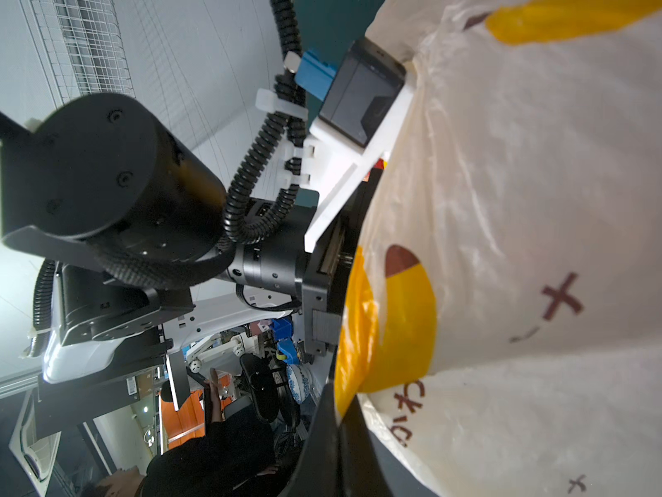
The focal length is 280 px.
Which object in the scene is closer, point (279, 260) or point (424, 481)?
point (424, 481)

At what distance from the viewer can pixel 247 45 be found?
1.913ft

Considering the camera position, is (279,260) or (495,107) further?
(279,260)

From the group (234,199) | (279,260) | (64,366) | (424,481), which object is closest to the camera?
(424,481)

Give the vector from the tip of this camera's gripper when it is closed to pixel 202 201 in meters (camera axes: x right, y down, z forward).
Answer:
(-0.066, -0.071, 0.046)

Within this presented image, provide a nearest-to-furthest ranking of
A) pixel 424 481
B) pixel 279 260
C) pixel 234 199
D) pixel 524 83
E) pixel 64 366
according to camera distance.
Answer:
pixel 524 83 < pixel 424 481 < pixel 234 199 < pixel 279 260 < pixel 64 366

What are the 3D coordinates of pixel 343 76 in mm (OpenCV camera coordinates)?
(5, -61, 104)

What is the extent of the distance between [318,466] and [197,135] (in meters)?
0.69

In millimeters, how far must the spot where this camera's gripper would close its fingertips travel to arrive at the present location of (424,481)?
48

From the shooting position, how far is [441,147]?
6.4 cm

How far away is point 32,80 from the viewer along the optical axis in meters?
0.46

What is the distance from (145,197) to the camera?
11.0 centimetres

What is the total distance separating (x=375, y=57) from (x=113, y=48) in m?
0.62

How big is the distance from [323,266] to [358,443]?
99mm

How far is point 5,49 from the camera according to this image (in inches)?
17.13

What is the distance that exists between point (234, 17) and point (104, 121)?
23.63 inches

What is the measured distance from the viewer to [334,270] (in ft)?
0.54

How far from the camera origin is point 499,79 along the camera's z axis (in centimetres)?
6.1

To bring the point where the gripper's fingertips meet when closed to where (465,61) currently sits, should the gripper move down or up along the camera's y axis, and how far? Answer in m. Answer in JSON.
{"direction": "up", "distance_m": 0.090}

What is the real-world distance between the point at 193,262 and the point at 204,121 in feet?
1.84

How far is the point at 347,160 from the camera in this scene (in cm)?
12.6

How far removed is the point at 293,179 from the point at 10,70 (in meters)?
0.62

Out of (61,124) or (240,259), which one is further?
(240,259)

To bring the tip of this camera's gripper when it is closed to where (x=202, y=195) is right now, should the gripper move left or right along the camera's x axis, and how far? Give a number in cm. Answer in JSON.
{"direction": "left", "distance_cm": 6.5}

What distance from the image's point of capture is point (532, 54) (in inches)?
2.35

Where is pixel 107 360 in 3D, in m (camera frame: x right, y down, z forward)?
(-0.245, 0.115, 0.311)

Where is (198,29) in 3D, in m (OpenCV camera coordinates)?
(-0.257, -0.399, 0.535)
